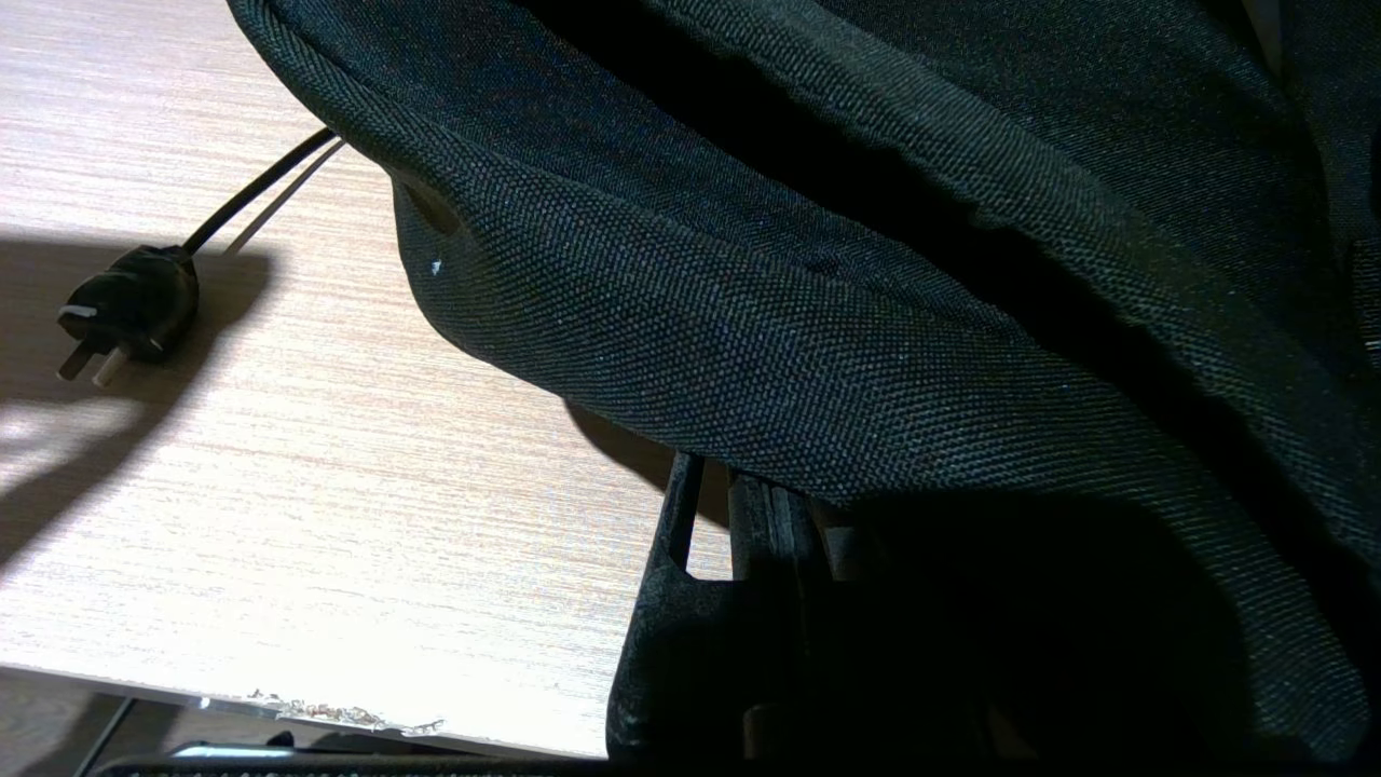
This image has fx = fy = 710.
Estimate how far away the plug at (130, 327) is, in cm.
23.7
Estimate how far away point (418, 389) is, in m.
0.243
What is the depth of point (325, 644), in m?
0.203
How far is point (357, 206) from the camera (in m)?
0.282
